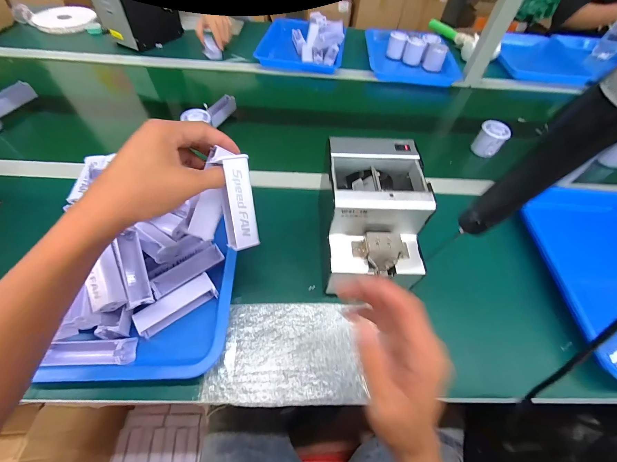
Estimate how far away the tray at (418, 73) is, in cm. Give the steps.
Endpoints: (368, 59), (460, 68)
Actual span ≈ 30.7 cm
Span in the image = √((460 − 368)² + (68 − 59)²) = 92 px
Focal length ≈ 270 px
Depth = focal length × actual span / span in the image = 270 × 30.7 / 92 = 90.1 cm
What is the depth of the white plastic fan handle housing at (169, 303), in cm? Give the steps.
Endpoints: (136, 329), (212, 282)
Actual span ≈ 11.9 cm
Span in the image = √((212 − 136)² + (329 − 282)²) = 89 px
Depth = focal length × actual span / span in the image = 270 × 11.9 / 89 = 36.1 cm
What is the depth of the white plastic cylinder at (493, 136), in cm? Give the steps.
Endpoints: (500, 121), (481, 157)
Actual span ≈ 9.2 cm
Span in the image = √((500 − 481)² + (157 − 121)²) = 41 px
Depth = focal length × actual span / span in the image = 270 × 9.2 / 41 = 60.6 cm
